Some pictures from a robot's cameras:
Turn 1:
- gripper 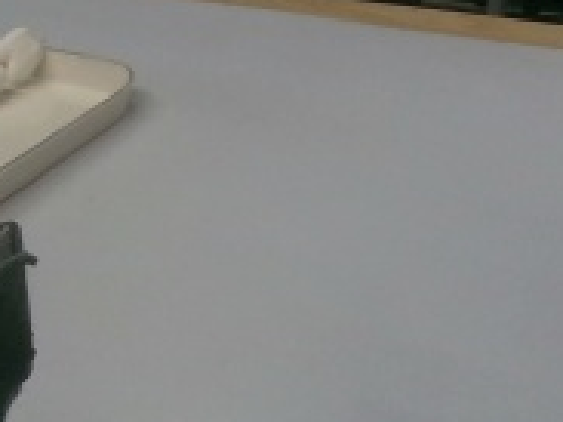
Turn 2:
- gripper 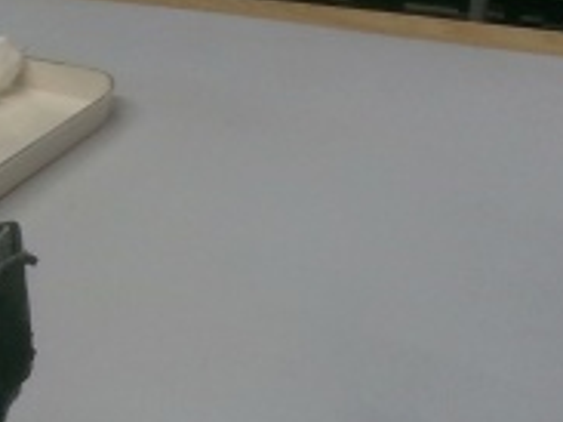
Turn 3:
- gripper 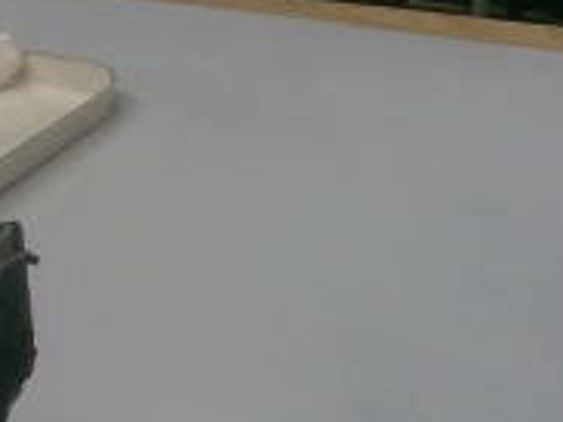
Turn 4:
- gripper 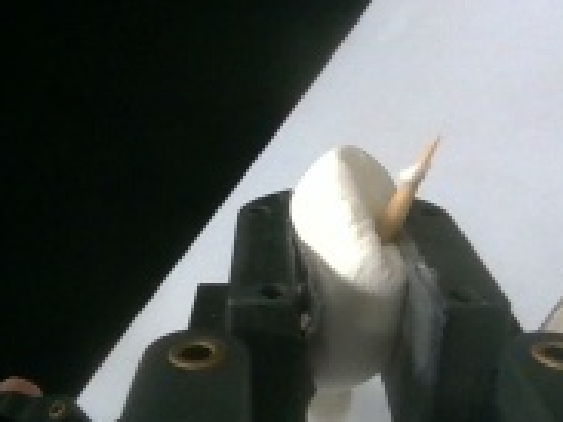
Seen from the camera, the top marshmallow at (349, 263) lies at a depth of 9.0 cm.
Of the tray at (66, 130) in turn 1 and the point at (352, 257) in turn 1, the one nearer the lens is the point at (352, 257) in turn 1.
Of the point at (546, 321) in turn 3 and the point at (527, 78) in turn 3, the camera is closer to the point at (546, 321) in turn 3.
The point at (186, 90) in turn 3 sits 38.7 cm from the camera.
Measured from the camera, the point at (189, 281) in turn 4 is 46.5 cm away.
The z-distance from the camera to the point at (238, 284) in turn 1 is 24.9 cm.
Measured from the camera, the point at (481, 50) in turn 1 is 41.2 cm away.
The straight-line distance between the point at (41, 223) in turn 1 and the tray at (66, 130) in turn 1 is 5.2 cm.
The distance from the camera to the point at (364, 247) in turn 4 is 9.1 cm.
